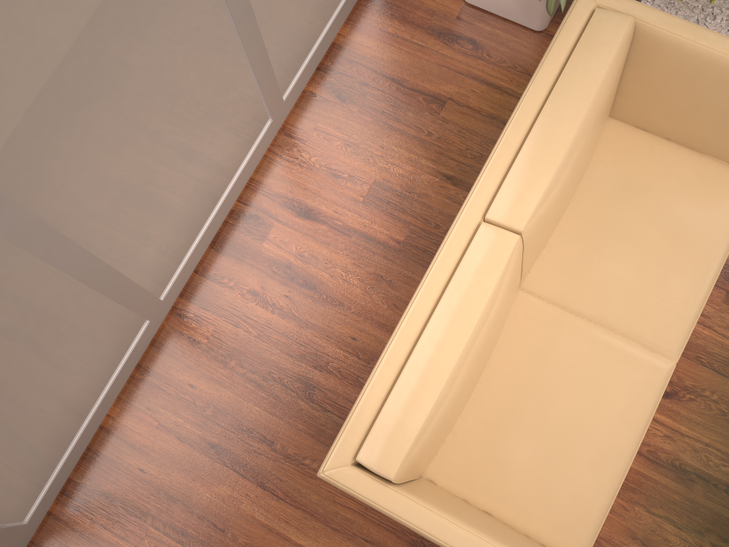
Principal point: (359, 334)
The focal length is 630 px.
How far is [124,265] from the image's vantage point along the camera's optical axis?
7.35ft

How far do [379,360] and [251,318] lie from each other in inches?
40.7

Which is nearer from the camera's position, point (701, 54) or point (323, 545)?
point (701, 54)

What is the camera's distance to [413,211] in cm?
274

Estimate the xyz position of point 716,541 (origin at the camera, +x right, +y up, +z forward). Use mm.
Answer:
(1353, -786, 2385)

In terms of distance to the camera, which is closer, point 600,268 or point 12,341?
point 12,341

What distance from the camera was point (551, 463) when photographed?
2.08m

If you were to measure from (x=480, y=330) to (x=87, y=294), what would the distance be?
1312 millimetres

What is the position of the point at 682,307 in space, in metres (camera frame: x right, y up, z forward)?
(1.11, 0.09, 2.16)

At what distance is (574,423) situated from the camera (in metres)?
2.10

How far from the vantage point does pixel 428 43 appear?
2.91 m

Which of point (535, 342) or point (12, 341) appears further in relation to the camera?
point (535, 342)

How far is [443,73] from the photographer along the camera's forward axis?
2.87 meters

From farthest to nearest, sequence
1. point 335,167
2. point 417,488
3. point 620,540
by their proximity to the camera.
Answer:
1. point 335,167
2. point 620,540
3. point 417,488

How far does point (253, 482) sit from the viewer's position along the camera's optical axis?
256 centimetres

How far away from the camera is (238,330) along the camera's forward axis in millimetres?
2692

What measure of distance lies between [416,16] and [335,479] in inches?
89.0

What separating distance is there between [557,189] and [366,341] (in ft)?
3.45

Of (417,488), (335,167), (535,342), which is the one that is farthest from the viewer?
(335,167)

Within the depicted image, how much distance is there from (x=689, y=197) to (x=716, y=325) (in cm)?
62

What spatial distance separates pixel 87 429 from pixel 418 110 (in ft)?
6.49

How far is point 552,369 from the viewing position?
2.15 m

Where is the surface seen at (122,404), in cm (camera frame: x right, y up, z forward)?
(-100, -30, 266)
